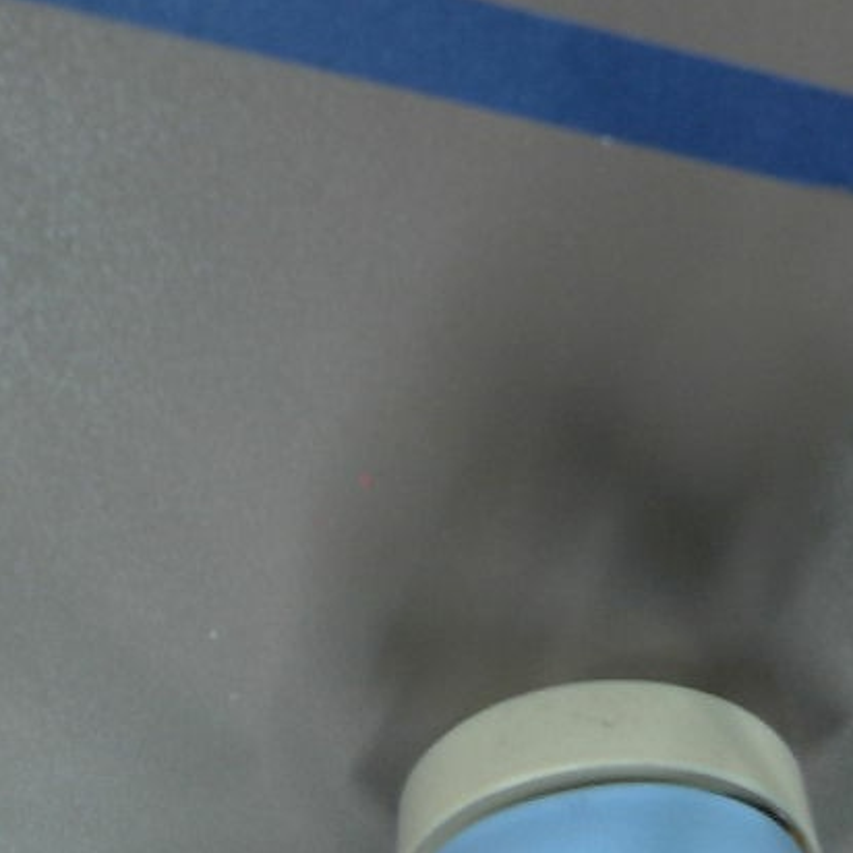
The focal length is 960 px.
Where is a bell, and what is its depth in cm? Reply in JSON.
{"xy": [607, 798], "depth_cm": 13.5}
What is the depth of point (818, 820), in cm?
16.9
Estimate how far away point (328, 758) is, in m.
0.157
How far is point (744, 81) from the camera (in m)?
0.102
